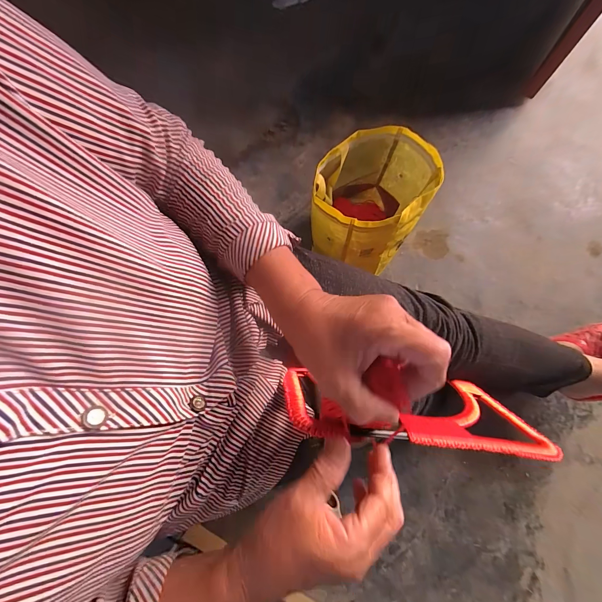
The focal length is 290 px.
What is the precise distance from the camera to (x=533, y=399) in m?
0.694

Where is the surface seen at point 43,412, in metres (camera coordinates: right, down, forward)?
(-0.150, 0.065, 0.167)

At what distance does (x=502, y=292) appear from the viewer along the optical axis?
2.502 ft

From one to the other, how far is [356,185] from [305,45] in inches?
27.61

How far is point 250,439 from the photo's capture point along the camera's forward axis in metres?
0.325

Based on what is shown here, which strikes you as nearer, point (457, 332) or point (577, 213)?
point (457, 332)

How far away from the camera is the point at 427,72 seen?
3.309 feet

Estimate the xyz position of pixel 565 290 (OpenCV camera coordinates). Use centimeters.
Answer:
(70.0, -2.8, 75.8)

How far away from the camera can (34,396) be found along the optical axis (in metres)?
0.165

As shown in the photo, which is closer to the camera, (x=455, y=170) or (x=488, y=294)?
(x=488, y=294)

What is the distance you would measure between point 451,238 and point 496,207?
16.9cm

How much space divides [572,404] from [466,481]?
32.0cm

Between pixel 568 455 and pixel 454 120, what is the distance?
3.126 feet

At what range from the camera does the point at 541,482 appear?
647 mm

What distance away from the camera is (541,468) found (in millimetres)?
658

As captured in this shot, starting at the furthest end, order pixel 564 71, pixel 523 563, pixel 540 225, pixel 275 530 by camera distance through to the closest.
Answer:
pixel 564 71
pixel 540 225
pixel 523 563
pixel 275 530

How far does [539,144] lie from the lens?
2.820 feet

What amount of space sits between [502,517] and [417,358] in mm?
716

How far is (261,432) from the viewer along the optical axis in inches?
13.06

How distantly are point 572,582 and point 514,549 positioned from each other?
0.137 metres

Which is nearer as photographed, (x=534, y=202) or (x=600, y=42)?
(x=534, y=202)

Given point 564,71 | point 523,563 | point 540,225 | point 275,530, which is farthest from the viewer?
point 564,71

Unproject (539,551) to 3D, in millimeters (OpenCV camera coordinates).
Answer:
(523, 549, 629)
